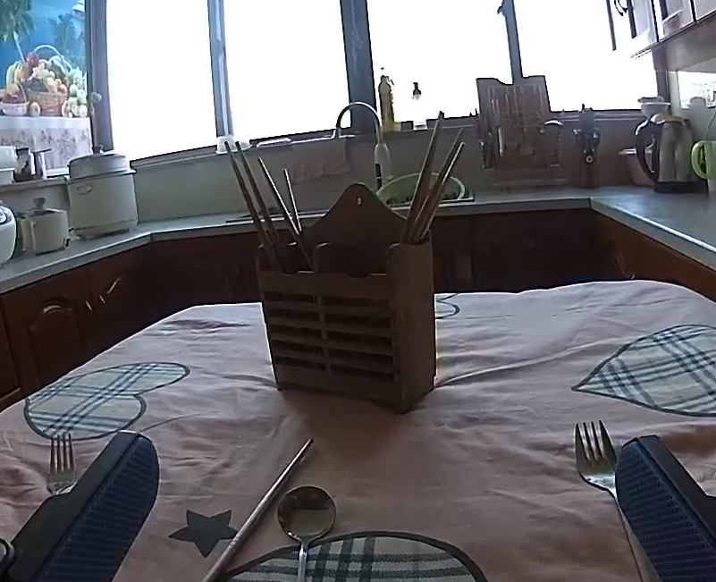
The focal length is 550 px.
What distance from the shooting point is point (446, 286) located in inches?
64.84

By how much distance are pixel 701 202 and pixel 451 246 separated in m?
0.733

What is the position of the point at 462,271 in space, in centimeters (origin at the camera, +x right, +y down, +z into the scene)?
(31.2, -5.8, 162.8)

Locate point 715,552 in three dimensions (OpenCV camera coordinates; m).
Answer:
(0.054, 0.041, 0.064)

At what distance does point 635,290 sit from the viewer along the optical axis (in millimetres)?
682

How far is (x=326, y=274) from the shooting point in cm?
45.6

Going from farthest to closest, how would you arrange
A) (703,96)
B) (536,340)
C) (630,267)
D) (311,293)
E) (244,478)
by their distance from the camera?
(703,96), (630,267), (536,340), (311,293), (244,478)

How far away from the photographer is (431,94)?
217.9cm

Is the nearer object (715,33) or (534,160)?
(715,33)

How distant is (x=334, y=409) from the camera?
1.544ft

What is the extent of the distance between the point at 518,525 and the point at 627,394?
195 mm

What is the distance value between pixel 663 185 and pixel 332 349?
1.483m

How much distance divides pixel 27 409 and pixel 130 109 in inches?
89.81

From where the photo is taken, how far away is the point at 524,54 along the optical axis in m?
2.129

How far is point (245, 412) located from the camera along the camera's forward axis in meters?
0.478

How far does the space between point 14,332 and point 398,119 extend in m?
1.611

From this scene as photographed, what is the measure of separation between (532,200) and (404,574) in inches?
56.17

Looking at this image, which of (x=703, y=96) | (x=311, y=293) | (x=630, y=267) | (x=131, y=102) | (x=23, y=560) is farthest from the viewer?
(x=131, y=102)

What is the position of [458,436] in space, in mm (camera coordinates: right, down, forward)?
(75, 110, 400)

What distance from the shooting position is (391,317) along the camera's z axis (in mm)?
430

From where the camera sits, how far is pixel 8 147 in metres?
1.679

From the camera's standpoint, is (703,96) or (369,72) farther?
(369,72)

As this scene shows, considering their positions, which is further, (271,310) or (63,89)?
(63,89)
